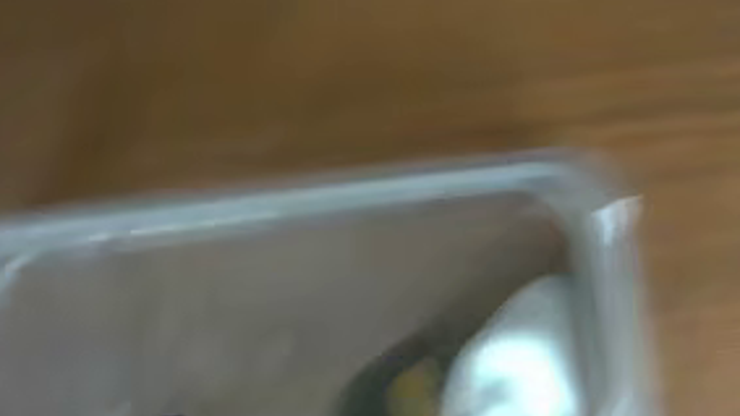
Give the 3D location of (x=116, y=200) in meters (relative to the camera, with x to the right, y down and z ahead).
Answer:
(-0.110, -0.004, 0.409)

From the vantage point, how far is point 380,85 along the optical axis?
0.358 metres

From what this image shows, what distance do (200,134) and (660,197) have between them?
20.1 cm

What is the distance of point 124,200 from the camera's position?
408mm

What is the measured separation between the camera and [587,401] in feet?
1.092

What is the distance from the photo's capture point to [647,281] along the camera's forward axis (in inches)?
12.67

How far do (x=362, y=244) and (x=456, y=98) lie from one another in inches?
2.89

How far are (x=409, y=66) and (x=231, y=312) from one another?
133mm

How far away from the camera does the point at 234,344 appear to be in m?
0.391

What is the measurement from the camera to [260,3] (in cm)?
37.6

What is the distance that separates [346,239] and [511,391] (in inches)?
4.76

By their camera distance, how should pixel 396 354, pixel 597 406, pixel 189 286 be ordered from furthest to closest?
pixel 189 286 > pixel 396 354 > pixel 597 406

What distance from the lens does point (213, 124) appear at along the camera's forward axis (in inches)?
15.30

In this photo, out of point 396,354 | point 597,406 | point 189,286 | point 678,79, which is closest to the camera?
point 678,79

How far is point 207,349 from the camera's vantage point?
0.396 m

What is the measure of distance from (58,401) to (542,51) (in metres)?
0.273

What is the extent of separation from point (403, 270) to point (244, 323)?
0.077m

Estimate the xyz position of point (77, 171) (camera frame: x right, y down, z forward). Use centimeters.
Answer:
(-12.9, -1.8, 41.6)

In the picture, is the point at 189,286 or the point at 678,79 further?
the point at 189,286

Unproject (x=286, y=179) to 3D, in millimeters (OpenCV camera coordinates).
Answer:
(-34, -13, 377)

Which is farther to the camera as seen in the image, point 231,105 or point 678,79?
point 231,105

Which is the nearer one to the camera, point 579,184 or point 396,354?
point 579,184

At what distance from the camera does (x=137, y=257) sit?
406 mm
